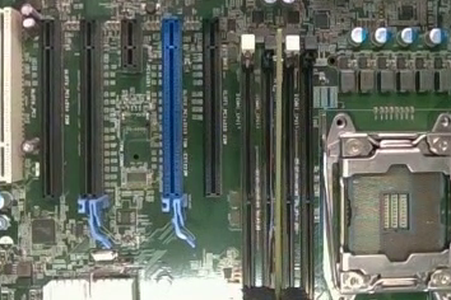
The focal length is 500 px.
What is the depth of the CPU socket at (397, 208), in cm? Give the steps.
Physical size ≈ 8.3 cm
Endpoints: (395, 133), (401, 290)
Size in pixels = √((401 - 395)² + (290 - 133)²) = 157 px
Distance = focal length × physical size / size in pixels = 500 × 8.3 / 157 = 26.4 cm
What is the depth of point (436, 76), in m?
0.266
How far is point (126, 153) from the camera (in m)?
0.261
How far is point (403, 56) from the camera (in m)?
0.268
